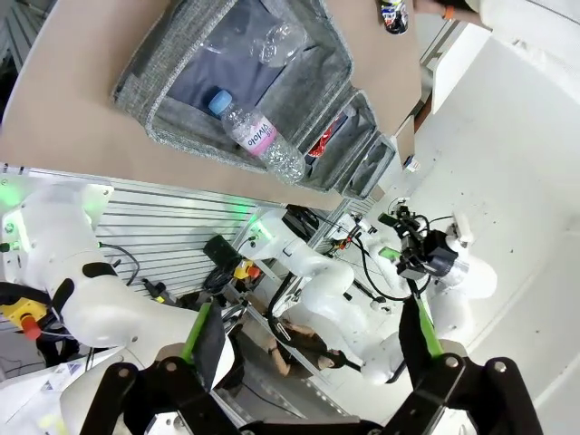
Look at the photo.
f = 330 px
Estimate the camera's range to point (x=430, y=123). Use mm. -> Looks like 3556 mm.
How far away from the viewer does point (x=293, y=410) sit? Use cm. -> That's 353.1 cm.
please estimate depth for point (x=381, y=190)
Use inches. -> 112.2 in, roughly.
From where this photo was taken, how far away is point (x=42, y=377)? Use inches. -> About 21.0 in.
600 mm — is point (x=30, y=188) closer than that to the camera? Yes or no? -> yes
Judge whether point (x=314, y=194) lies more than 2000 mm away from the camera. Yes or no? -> no
